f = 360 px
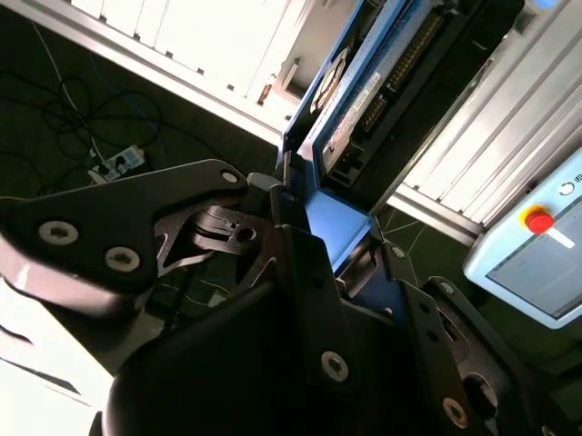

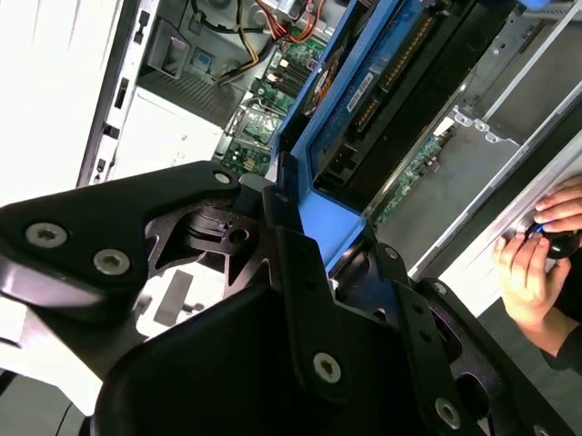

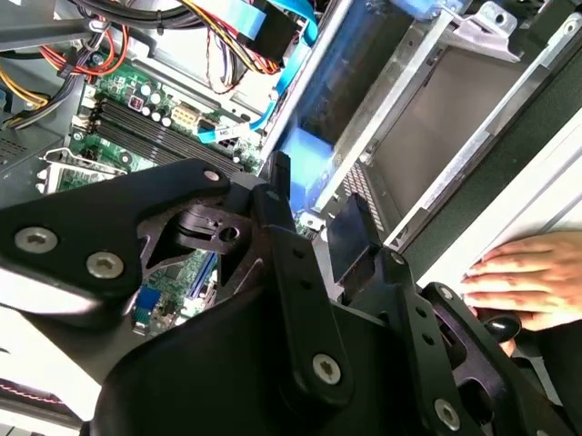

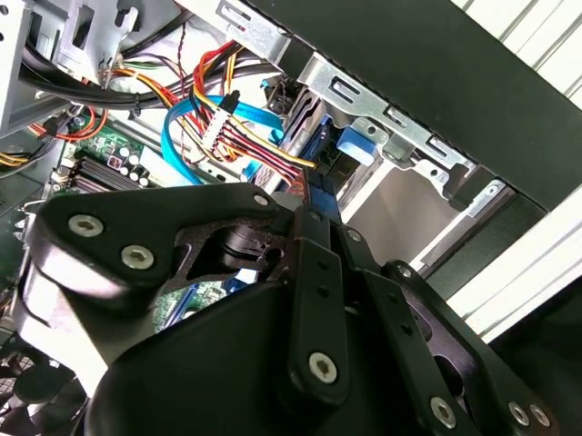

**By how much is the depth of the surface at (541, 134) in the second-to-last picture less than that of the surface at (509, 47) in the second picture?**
26.3 cm

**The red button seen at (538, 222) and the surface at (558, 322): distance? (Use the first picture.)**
22.3 cm

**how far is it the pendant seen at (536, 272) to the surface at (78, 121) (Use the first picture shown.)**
145.3 cm

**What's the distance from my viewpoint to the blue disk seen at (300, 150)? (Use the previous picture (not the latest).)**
17.4 cm

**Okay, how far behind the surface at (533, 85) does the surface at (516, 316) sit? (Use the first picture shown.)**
129.6 cm

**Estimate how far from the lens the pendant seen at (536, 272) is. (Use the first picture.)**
51.7 cm

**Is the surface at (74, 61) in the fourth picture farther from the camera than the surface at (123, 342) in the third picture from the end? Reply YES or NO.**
YES

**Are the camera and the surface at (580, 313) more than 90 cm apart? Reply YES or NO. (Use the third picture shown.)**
NO

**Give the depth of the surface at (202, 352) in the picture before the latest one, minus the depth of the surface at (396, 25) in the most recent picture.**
-5.7 cm

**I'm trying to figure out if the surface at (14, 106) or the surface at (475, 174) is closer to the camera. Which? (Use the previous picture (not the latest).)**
the surface at (475, 174)

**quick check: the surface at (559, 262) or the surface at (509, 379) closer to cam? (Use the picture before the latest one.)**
the surface at (509, 379)

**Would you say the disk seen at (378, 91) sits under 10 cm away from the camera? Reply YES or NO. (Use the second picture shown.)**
NO

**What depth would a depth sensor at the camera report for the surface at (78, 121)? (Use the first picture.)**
131.4 cm

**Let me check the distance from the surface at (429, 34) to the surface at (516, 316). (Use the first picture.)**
199.6 cm

